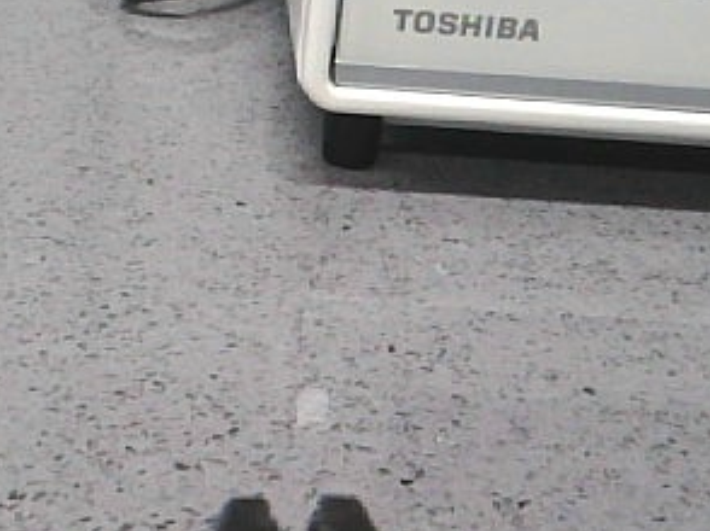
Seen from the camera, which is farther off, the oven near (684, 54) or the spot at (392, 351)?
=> the oven near (684, 54)
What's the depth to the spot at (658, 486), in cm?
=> 24.3cm
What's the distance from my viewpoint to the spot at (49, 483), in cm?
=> 22.5cm
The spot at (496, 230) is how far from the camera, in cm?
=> 33.7cm
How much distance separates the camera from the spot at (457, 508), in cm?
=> 23.1cm
